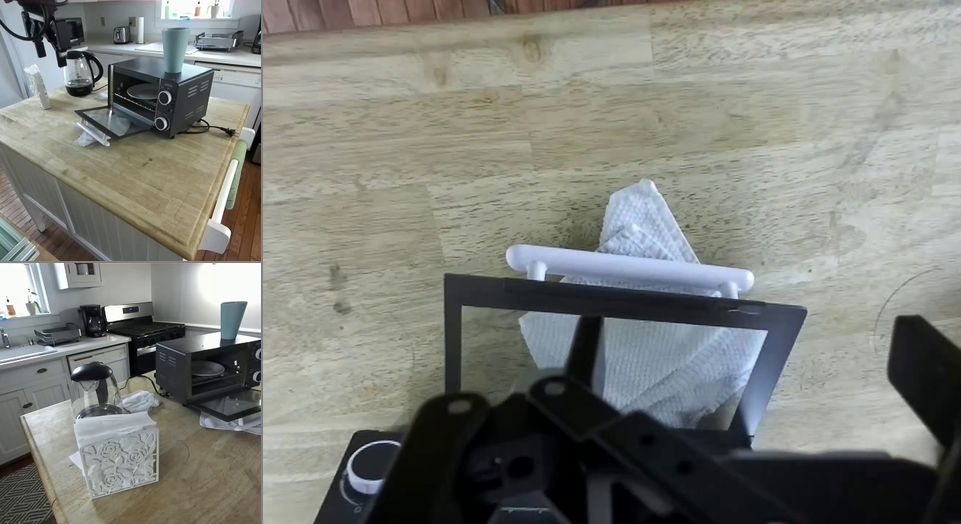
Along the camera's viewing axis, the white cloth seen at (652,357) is 461 mm out.
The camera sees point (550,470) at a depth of 118 mm.
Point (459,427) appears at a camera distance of 102 mm.
